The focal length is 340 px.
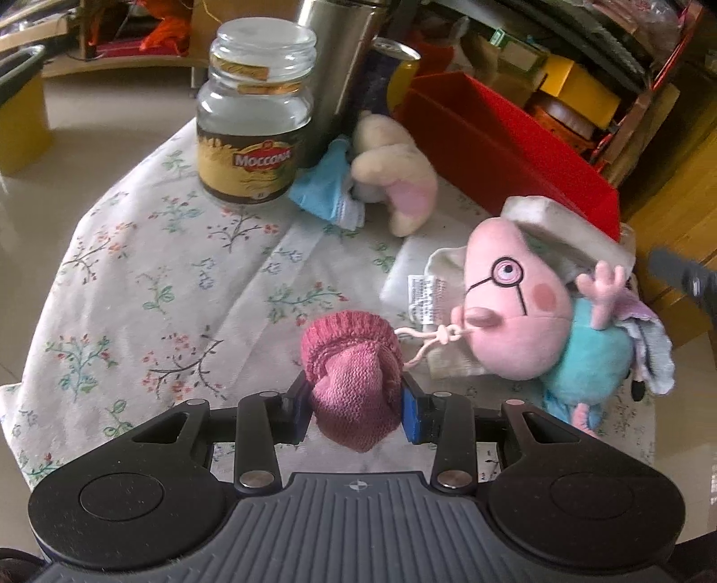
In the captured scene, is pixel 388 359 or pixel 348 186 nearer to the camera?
pixel 388 359

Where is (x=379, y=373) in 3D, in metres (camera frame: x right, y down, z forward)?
(0.008, 0.026, 0.122)

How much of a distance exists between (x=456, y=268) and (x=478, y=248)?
0.084 feet

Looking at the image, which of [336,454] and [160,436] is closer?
[160,436]

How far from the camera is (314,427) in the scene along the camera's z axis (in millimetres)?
178

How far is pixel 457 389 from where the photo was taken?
8.49 inches

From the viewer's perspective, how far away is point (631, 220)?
699 mm

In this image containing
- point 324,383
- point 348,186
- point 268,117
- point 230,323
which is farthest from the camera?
point 348,186

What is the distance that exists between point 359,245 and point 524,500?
0.22 meters

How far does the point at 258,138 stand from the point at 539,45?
35.96 inches

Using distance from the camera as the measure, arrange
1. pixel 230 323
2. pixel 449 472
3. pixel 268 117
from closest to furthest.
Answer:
pixel 449 472
pixel 268 117
pixel 230 323

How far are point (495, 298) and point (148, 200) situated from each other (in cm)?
25.5

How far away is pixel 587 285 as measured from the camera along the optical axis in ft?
0.50

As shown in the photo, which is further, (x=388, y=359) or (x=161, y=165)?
(x=161, y=165)

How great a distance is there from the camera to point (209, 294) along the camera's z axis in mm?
197

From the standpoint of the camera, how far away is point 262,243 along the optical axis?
22.5 centimetres

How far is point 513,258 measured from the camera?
188 millimetres

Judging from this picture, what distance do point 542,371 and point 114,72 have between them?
1.32 meters

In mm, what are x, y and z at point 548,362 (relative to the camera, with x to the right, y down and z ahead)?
(116, 36, 178)

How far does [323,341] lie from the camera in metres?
0.13

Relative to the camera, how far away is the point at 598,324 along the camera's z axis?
0.538ft

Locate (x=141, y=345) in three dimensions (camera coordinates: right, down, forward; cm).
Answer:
(-12.9, 2.6, 16.9)

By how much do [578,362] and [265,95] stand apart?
0.24 m
